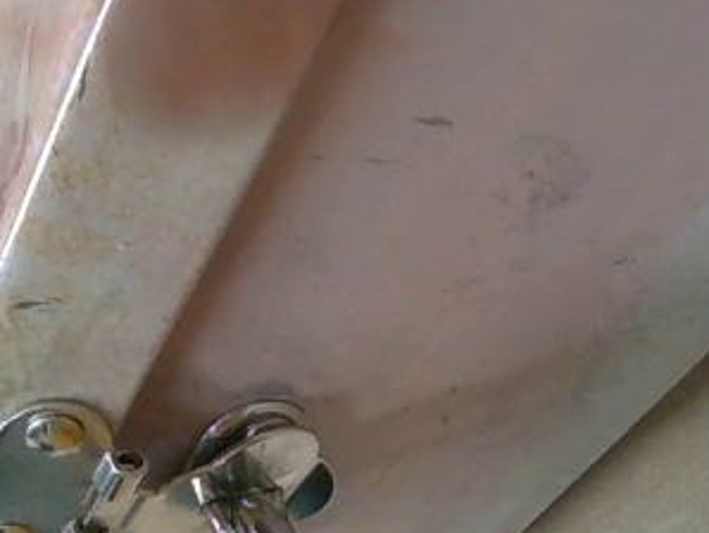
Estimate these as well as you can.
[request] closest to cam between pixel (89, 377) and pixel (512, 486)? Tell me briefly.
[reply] That would be pixel (89, 377).
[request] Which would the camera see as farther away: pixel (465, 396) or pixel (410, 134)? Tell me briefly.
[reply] Pixel (465, 396) is further away.
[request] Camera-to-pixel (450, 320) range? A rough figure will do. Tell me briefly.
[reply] 10cm from the camera.
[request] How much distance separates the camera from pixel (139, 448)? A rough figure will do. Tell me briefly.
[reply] 9cm from the camera.
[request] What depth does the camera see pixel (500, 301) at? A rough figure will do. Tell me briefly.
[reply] Approximately 10cm.
